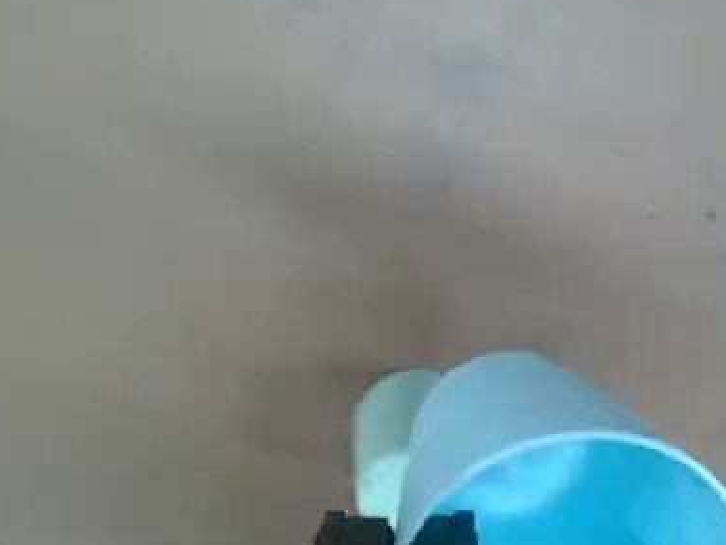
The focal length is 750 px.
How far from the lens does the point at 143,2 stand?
1.304 feet

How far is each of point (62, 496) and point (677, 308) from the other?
0.388 meters

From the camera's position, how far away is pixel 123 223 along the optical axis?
42.6cm

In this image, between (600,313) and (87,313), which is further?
(87,313)

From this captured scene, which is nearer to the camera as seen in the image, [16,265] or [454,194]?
[454,194]

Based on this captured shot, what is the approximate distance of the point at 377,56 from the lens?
0.391 m

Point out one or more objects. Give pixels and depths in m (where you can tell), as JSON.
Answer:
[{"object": "green cup", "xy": [385, 440], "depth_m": 0.374}, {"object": "blue cup", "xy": [575, 513]}]

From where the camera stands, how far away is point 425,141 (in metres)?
0.399

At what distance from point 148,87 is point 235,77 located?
0.150 feet

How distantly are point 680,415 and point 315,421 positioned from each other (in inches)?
8.57

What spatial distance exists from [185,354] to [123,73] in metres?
0.156

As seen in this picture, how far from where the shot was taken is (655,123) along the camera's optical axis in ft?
1.261

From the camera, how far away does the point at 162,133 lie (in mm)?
412

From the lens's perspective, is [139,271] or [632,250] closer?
[632,250]

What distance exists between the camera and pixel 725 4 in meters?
0.367

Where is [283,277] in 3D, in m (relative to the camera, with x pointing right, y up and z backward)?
(-0.044, -0.003, -0.424)

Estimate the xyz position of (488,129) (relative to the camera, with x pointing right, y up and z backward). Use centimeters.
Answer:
(6.7, 7.6, -39.4)

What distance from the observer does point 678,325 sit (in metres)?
0.408
